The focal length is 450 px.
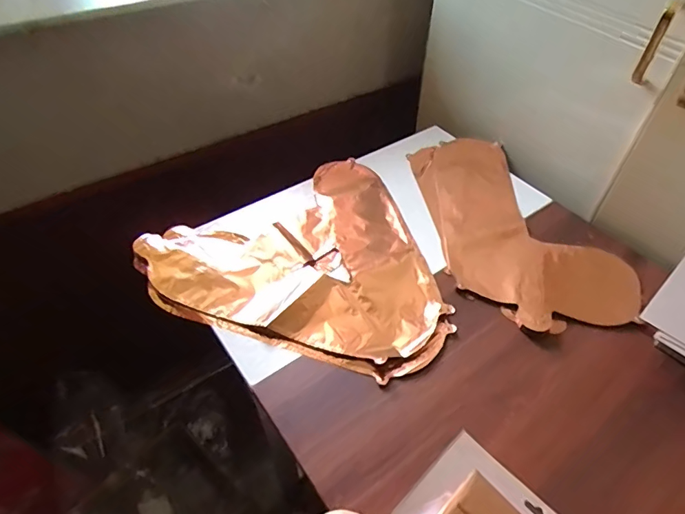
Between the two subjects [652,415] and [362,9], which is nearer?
[652,415]

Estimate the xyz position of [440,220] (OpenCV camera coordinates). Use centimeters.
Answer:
(15.6, -5.8, 71.2)

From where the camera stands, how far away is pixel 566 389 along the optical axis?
1.708ft

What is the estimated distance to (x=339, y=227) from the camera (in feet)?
2.27

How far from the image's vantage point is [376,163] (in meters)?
0.81

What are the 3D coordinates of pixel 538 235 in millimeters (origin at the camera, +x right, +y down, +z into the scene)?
(310, -33, 701)

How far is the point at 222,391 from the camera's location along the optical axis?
1295 millimetres

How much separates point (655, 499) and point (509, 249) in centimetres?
34.2

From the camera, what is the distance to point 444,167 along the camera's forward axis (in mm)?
802

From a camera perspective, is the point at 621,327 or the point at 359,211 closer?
the point at 621,327

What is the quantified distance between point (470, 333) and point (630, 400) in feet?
0.63

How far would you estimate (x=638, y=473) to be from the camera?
1.509 ft

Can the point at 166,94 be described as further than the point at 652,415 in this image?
Yes

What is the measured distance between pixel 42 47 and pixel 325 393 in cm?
57.9

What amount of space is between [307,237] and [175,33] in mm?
382

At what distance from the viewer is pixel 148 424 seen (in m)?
1.11

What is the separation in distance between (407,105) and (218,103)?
458mm

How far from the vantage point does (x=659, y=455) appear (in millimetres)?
473

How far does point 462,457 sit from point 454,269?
261mm

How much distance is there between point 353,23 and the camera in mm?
1018

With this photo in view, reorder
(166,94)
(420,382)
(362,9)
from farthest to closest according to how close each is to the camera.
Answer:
(362,9) > (166,94) > (420,382)

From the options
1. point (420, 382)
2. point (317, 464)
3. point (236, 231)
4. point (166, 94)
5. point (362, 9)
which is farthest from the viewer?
point (362, 9)

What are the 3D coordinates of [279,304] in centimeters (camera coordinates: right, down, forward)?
(-8.1, 6.1, 58.4)
